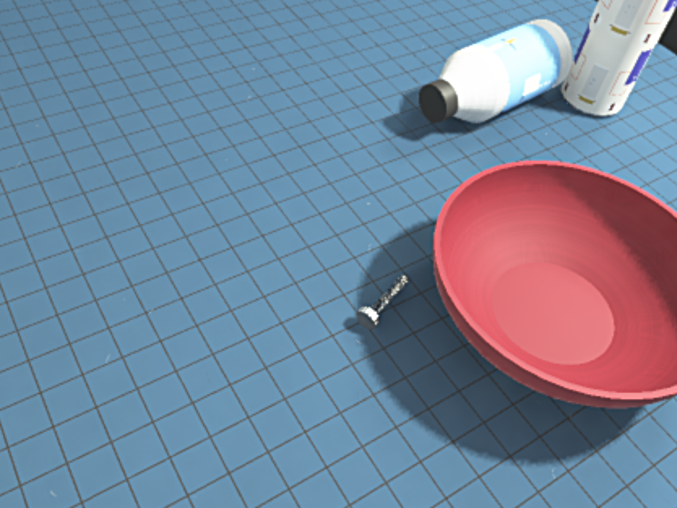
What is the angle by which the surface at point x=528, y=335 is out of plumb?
about 90 deg
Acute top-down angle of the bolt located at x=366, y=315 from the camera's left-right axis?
about 52 deg
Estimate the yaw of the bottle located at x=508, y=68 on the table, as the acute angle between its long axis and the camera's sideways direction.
about 38 deg
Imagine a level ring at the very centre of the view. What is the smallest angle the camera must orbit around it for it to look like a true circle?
about 40 deg
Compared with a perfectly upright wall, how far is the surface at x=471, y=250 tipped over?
about 54 deg
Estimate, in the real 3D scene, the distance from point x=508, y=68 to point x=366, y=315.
about 9 inches
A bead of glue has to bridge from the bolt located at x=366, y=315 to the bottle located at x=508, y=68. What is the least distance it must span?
about 6 inches
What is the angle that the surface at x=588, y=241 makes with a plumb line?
about 56 deg
